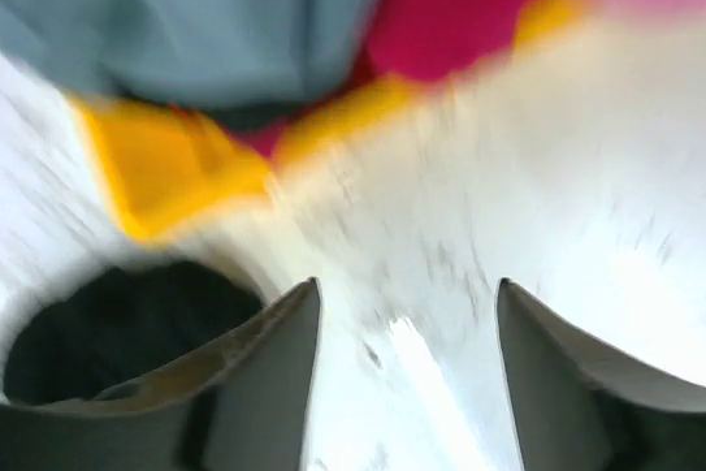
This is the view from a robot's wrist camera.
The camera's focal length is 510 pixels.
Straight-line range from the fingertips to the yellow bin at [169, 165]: 197 mm.
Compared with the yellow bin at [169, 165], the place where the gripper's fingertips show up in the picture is lower.
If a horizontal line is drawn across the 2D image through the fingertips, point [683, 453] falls below it.
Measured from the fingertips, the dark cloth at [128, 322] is 247 mm away.
